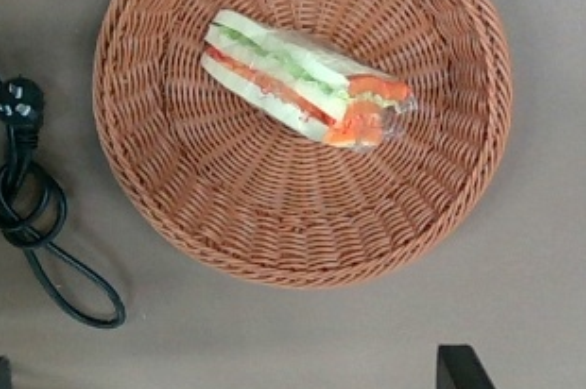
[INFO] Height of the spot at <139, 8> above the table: 4 centimeters
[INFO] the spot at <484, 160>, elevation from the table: 5 centimeters
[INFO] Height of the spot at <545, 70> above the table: 0 centimeters
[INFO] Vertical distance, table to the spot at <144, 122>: 3 centimeters
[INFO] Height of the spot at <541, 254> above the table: 0 centimeters
